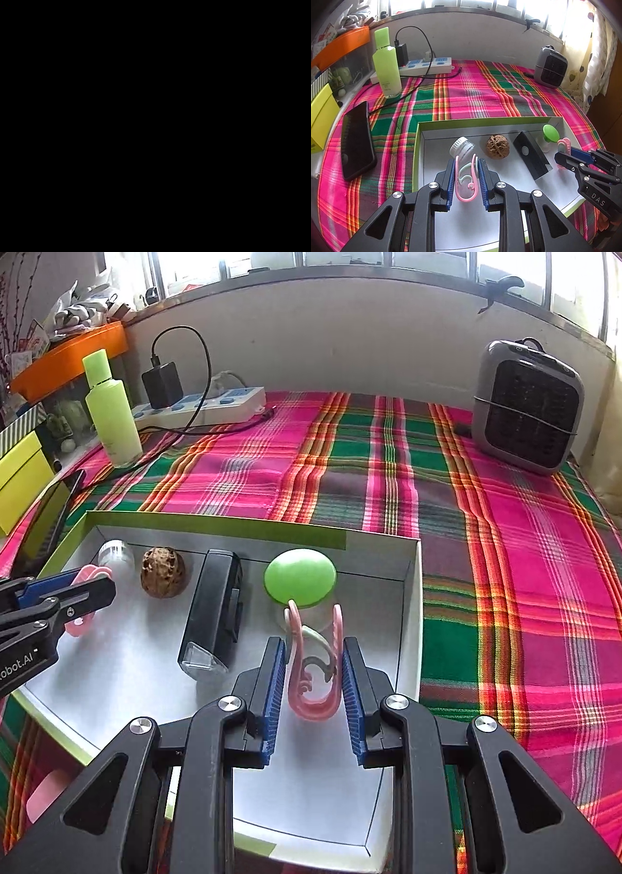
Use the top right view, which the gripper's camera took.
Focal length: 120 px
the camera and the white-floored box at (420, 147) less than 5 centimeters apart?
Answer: No.
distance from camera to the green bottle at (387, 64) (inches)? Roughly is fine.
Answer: 6 inches.
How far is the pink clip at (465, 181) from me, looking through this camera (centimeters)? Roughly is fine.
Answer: 11 centimeters.
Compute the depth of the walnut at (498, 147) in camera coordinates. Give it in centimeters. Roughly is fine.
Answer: 13 centimeters.
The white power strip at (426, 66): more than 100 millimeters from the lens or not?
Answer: Yes.
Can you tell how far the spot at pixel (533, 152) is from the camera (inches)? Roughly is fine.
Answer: 5 inches.
